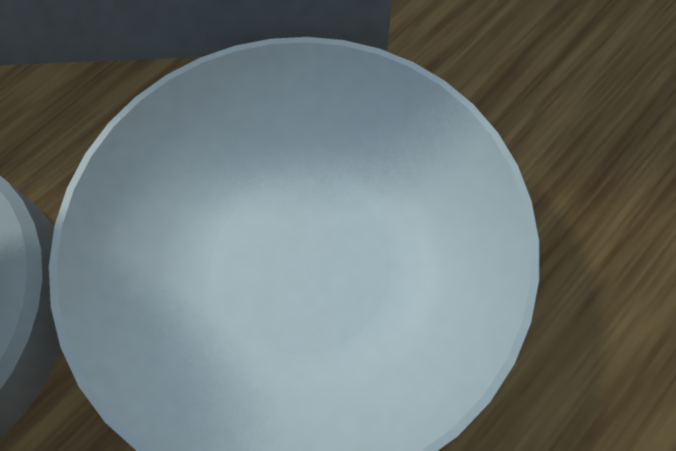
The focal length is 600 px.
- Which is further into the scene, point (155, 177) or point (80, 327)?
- Looks like point (155, 177).
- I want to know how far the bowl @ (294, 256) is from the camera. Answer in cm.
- Its depth is about 26.4 cm.
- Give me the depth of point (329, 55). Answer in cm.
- Roughly 26.5 cm.
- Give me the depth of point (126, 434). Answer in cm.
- 20.2 cm.
